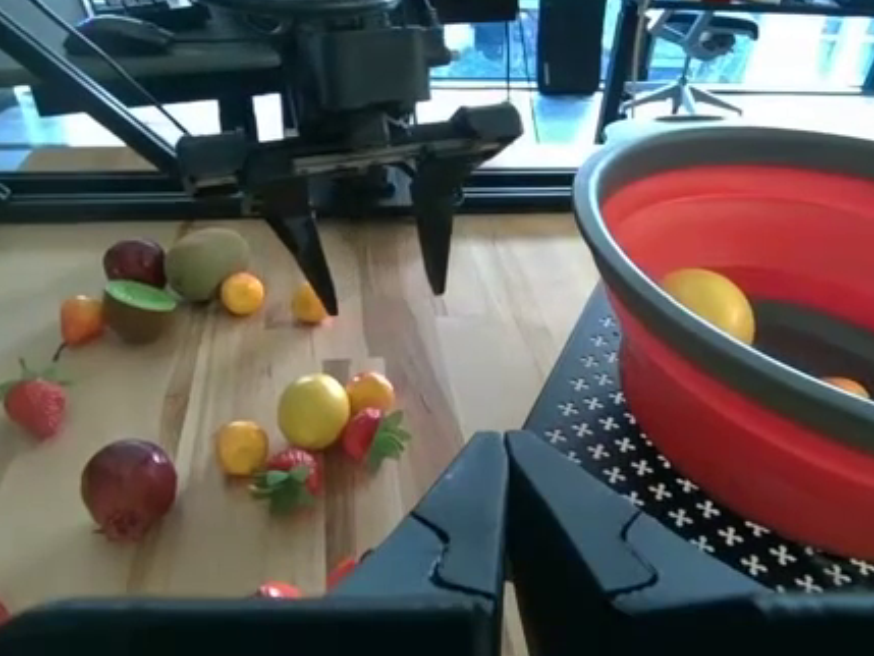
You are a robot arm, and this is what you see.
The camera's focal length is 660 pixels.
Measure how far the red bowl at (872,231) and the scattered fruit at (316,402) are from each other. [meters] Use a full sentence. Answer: distance from the red bowl at (872,231) to the scattered fruit at (316,402) is roughly 0.293 meters
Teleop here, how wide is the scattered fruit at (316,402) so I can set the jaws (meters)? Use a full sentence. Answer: In reality, the scattered fruit at (316,402) is 0.042 meters wide.
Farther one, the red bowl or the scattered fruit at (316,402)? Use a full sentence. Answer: Checking the red bowl against the scattered fruit at (316,402), the farther from the camera turns out to be the scattered fruit.
